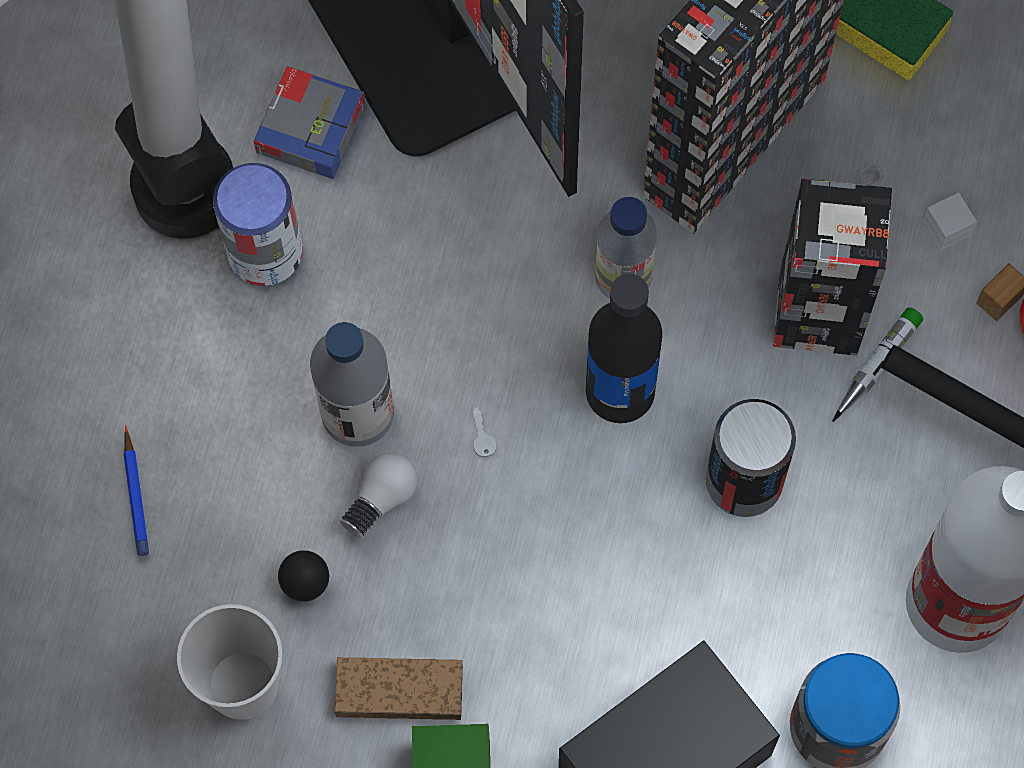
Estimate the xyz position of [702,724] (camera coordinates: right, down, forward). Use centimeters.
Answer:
(15.1, 27.0, 210.5)

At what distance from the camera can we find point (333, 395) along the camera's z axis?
7.072ft

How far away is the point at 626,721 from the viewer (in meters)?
2.106

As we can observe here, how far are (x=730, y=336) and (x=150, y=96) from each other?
0.545m

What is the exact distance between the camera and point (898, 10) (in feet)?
7.768

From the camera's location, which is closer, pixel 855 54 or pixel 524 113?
pixel 524 113

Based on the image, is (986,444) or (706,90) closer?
(706,90)

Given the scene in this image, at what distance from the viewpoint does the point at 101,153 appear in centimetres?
236.6

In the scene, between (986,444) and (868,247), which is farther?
(986,444)

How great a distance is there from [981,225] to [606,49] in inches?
14.60

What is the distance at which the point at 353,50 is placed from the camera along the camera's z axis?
2.387m

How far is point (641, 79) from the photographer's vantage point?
7.830 ft

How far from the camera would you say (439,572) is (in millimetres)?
2234

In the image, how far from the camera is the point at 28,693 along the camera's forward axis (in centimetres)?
220.1

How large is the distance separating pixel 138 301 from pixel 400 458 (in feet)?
0.931

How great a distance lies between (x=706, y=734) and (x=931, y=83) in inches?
25.75

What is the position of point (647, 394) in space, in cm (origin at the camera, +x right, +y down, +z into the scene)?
(11.4, 0.9, 223.2)

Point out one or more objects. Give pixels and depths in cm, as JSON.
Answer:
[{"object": "can", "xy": [258, 223], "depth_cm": 221.0}, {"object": "box", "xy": [309, 122], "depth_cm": 234.6}]
